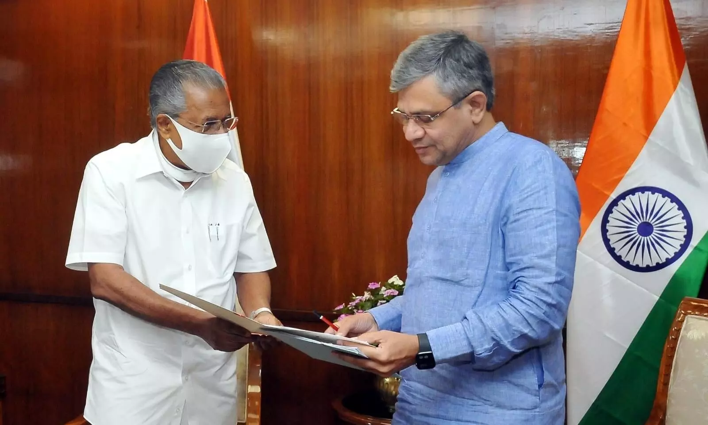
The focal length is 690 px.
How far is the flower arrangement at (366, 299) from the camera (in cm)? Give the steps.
Edge pixels: (333, 311), (404, 282)
Actual span ≈ 32.2 cm
Span in pixels = √((404 − 333)² + (311 − 282)²) = 77 px
Distance from the camera = focal length × actual span / span in pixels = 690 × 32.2 / 77 = 288.5 cm
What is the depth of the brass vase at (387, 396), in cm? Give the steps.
Edge pixels: (396, 375), (391, 413)
Actual span ≈ 15.1 cm
Span in pixels = √((396 − 391)² + (413 − 375)²) = 38 px
Distance from the camera = focal length × actual span / span in pixels = 690 × 15.1 / 38 = 274.2 cm
